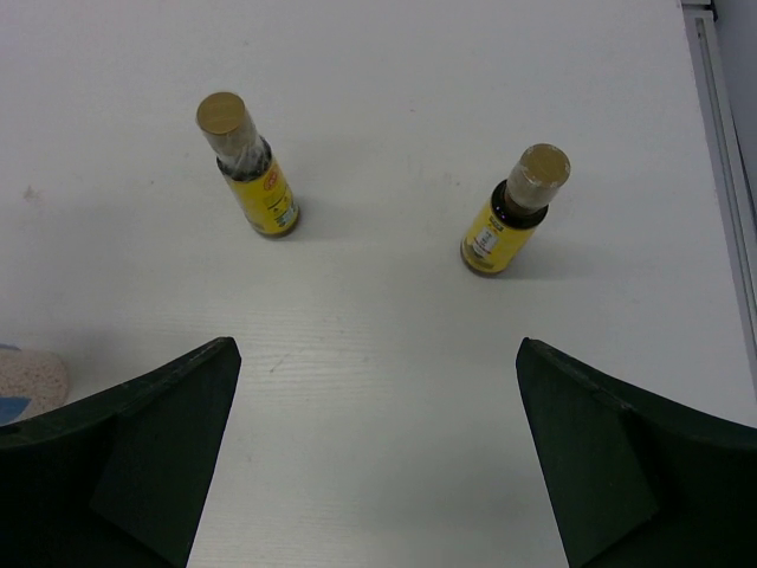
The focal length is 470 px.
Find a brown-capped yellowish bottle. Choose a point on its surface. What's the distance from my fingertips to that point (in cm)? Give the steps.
Where the fingertips would meet: at (374, 347), depth ~ 14.9 cm
Brown-capped yellowish bottle: at (511, 215), depth ~ 28.9 cm
Forward = object depth - fingertip depth = 28.9 - 14.9 = 14.0 cm
Right of the fingertips ~ 8.5 cm
Down from the fingertips ~ -6.2 cm
Distance = sqrt(forward**2 + right**2 + down**2) = sqrt(14.0**2 + 8.5**2 + (-6.2)**2) = 17.5 cm
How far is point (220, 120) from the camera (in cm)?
25.8
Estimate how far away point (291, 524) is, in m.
0.340
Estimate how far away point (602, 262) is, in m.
0.393
